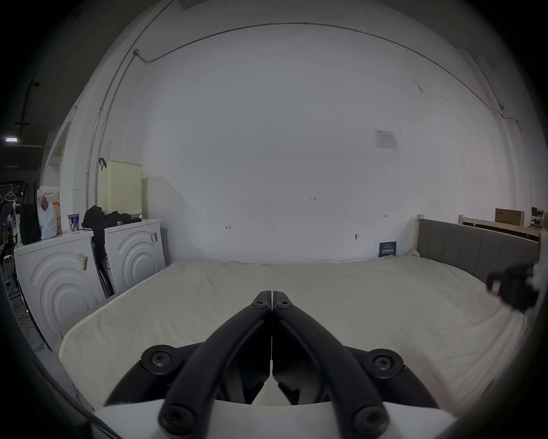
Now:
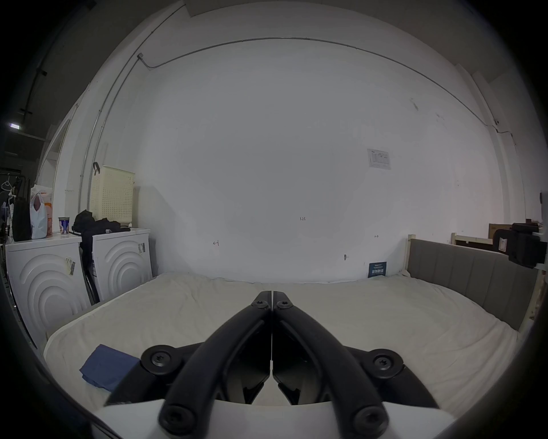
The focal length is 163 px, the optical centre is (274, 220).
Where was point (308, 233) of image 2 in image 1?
[319, 214]
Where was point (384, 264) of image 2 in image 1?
[393, 244]
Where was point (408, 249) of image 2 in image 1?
[417, 229]
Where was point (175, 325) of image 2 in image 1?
[194, 309]
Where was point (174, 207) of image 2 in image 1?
[184, 194]
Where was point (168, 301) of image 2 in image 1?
[185, 286]
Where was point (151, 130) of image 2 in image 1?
[155, 121]
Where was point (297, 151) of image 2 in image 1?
[304, 133]
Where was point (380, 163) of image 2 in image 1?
[387, 144]
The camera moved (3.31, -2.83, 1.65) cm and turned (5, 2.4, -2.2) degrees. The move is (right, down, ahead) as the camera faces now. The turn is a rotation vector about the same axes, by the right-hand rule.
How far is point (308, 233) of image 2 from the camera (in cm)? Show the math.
In image 1: (319, 214)
Lens distortion: small
Without the rotation = (319, 214) rotated by (-5, -2.4, 2.2) degrees = (312, 230)
Disparity in x = 312 - 308 = 4 px, too small to triangulate
Estimated depth ~ 115.0 cm
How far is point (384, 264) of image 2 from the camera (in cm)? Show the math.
In image 1: (393, 244)
Lens distortion: too large to triangulate
Estimated depth ~ 112.2 cm
